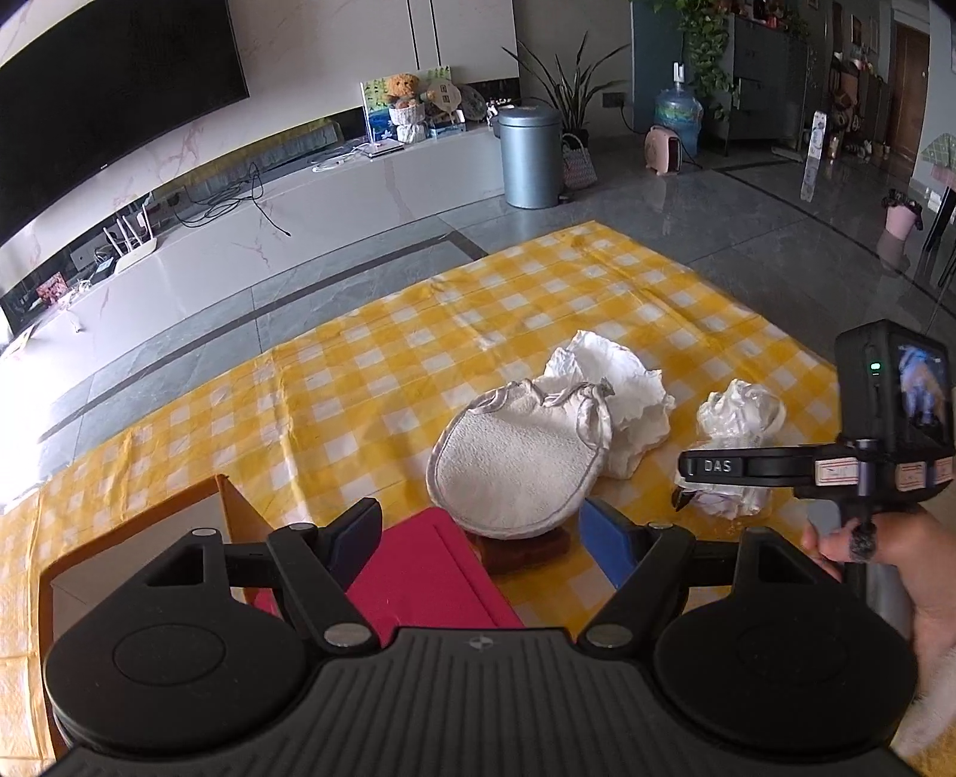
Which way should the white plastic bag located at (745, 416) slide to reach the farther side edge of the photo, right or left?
left
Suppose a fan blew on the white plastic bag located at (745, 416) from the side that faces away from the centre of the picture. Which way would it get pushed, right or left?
left
